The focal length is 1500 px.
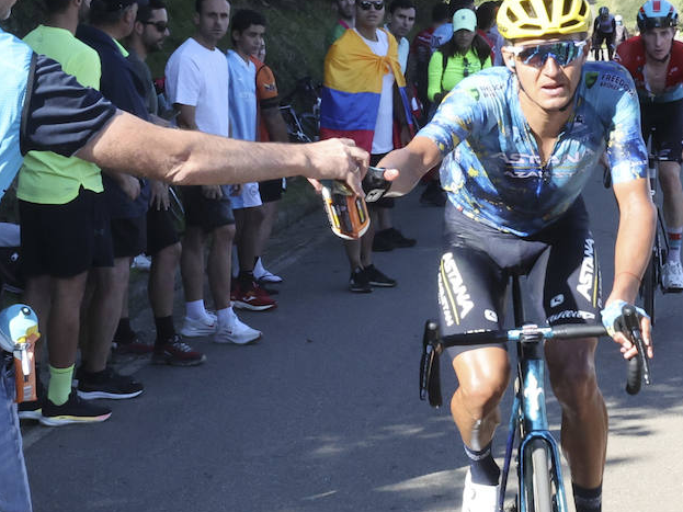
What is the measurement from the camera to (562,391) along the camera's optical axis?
480 cm

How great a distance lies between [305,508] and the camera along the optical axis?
6.17 meters

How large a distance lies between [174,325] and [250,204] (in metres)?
1.08

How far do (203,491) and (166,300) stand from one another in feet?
8.68

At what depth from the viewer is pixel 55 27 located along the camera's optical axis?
7.10m

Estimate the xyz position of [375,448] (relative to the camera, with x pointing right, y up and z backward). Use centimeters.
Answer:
(16, -90, -703)

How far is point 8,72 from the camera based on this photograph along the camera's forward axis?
304 centimetres

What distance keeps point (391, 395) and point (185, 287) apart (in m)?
2.07

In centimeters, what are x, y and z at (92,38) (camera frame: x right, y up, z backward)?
(-131, 114, -782)

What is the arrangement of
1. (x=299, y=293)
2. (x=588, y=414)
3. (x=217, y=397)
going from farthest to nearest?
(x=299, y=293)
(x=217, y=397)
(x=588, y=414)

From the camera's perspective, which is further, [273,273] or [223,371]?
[273,273]

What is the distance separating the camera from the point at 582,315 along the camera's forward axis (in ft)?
15.8

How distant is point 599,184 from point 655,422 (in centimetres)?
1073

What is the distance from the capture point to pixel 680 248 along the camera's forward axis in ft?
40.2

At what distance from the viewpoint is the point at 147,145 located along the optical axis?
313cm

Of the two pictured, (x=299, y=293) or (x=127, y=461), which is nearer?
(x=127, y=461)

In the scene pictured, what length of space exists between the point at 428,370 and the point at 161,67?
12.3 m

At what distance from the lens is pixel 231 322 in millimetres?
9410

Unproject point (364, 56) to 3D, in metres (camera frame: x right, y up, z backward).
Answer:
(0.18, 1.53, -11.53)

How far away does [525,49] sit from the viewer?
4720 millimetres

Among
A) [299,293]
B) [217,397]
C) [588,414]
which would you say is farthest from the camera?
[299,293]

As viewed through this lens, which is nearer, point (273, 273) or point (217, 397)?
point (217, 397)

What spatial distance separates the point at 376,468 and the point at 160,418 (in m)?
1.39
